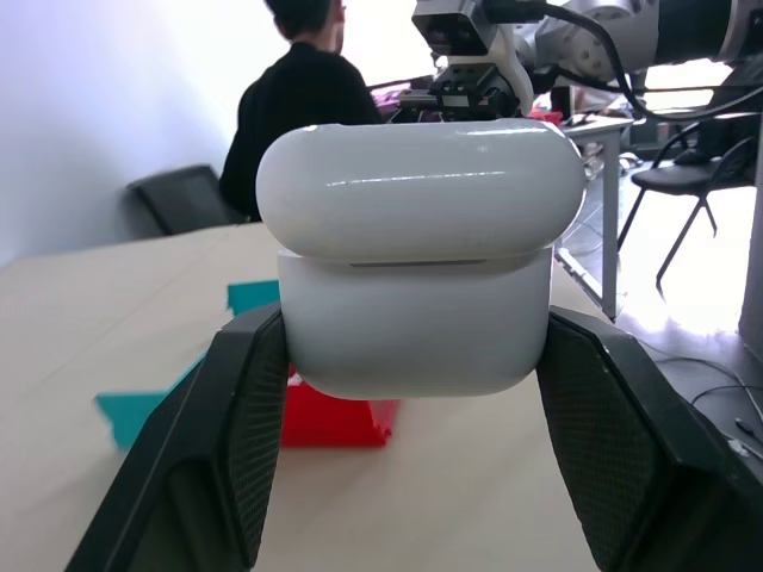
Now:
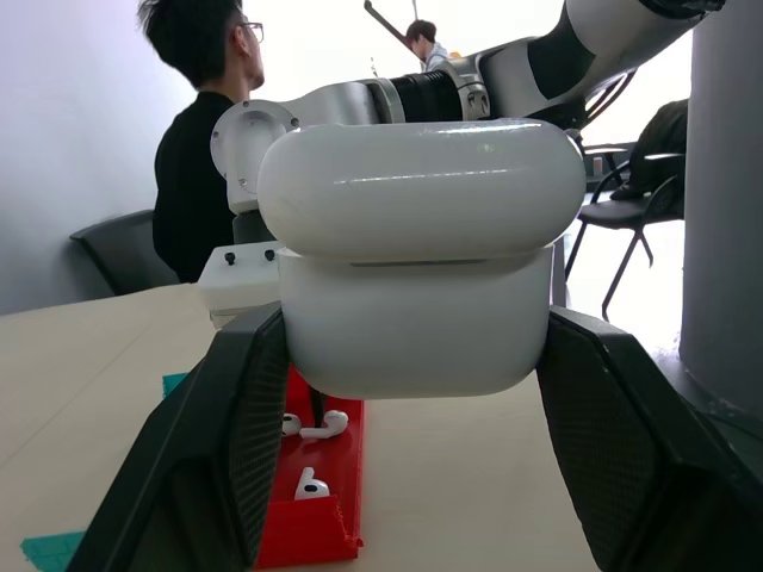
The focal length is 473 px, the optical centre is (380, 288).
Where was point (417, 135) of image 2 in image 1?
on the gripper
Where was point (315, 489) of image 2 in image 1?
hidden
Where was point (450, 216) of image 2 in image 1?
moved
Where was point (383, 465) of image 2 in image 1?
hidden
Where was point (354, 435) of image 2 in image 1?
hidden
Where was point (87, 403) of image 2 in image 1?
[140, 321]
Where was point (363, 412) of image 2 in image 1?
hidden
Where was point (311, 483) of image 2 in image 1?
hidden
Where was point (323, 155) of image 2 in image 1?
moved
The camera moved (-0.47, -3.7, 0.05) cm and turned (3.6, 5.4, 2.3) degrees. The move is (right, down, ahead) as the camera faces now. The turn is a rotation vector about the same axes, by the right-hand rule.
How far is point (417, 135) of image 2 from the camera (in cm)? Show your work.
In image 1: it moves with the camera, so can't triangulate
Estimated depth ≈ 7.7 cm
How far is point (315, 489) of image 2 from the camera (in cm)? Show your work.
In image 1: hidden, so can't triangulate
Estimated depth ≈ 25.3 cm
